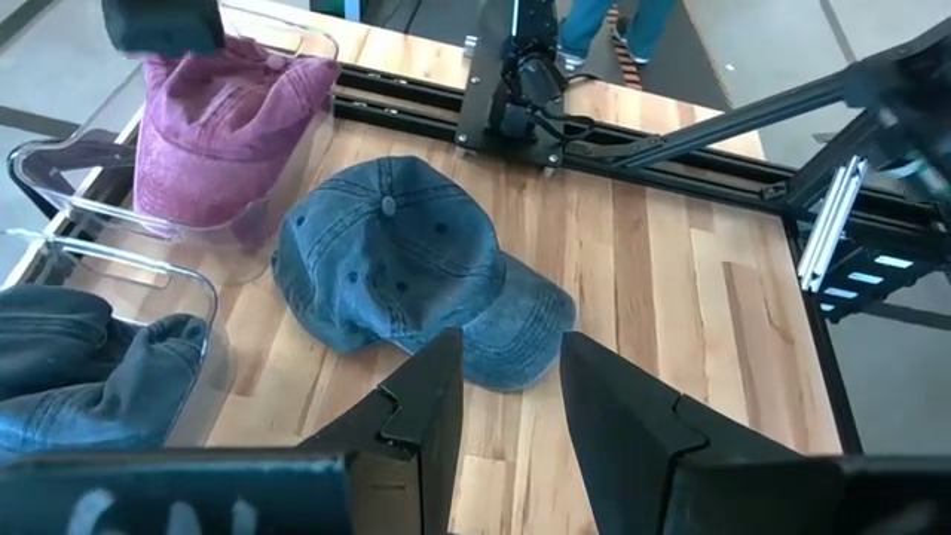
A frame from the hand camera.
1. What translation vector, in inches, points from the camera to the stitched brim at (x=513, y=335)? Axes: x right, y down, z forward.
(1.2, 2.2, 16.5)
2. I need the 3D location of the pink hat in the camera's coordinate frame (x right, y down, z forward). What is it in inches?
(-8.8, -6.2, 17.3)
